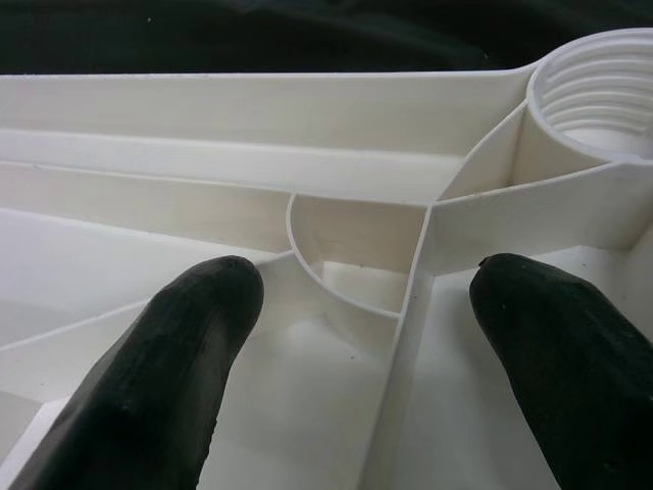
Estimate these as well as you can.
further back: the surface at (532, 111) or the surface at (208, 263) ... The surface at (532, 111)
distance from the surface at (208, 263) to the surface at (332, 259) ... 0.06 m
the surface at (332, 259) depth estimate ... 0.14 m
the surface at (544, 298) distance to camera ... 0.07 m
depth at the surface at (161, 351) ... 0.06 m
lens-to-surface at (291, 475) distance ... 0.11 m
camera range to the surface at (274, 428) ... 0.12 m
